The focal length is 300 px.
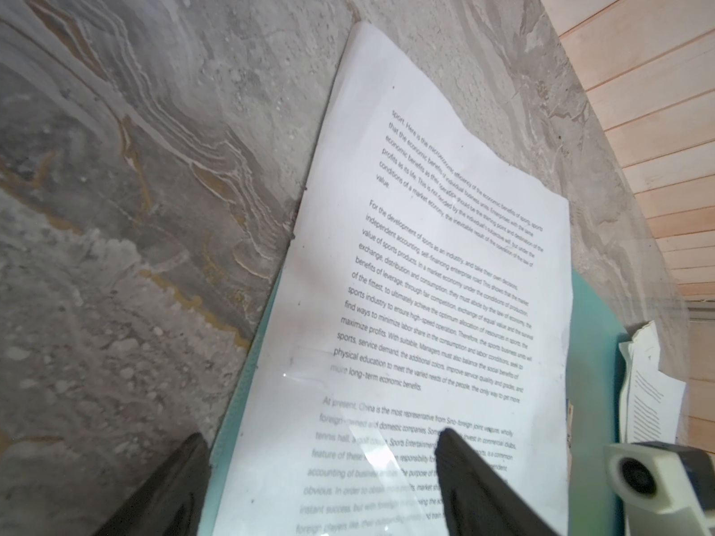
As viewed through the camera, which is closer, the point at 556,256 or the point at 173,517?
the point at 173,517

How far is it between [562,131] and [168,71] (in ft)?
1.081

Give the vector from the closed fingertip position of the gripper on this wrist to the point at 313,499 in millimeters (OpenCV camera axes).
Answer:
(-5, 32, 23)

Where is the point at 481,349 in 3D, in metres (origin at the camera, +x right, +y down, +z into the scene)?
(0.074, 0.048, 0.194)

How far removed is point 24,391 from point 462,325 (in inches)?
7.32

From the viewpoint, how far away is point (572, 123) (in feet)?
1.053

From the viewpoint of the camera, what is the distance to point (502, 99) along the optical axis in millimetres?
235

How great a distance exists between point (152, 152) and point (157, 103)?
1.5 cm

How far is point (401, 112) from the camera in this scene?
159 millimetres

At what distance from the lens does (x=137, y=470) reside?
80 millimetres

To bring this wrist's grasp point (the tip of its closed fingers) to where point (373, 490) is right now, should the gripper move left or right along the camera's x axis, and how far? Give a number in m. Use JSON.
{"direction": "right", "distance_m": 0.019}

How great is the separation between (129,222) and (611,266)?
461mm

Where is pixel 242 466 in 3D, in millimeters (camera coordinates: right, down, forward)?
(-40, 65, 99)

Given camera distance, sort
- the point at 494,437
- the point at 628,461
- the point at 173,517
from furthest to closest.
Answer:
the point at 628,461
the point at 494,437
the point at 173,517

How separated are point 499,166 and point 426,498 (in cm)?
19.9

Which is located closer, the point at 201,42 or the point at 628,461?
the point at 201,42

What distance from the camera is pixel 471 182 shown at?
19.6cm

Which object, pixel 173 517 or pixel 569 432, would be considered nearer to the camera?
pixel 173 517

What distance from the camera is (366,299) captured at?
0.452 ft

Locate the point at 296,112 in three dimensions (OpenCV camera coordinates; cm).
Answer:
(-2.6, -5.9, 12.2)

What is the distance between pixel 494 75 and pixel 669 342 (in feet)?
1.926

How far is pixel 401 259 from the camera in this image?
6.05 inches

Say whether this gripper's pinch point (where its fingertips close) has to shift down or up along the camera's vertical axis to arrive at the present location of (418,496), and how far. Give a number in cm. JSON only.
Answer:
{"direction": "down", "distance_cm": 5.4}

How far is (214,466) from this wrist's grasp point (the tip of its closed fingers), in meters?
0.036

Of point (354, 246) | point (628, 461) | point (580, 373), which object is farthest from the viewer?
point (580, 373)

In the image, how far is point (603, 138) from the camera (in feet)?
1.258

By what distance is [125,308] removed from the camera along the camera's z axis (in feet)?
0.264
